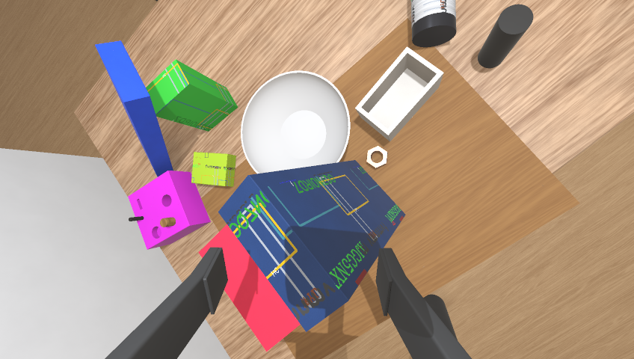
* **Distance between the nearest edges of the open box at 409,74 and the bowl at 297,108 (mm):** 9 mm
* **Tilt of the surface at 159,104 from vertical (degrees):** 89°
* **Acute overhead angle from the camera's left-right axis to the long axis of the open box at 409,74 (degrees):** 48°
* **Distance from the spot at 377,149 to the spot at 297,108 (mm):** 135 mm
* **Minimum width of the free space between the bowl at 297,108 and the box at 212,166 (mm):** 43 mm
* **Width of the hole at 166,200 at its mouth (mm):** 19 mm
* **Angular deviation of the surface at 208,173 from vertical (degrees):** 90°
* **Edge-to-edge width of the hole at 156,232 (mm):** 19 mm
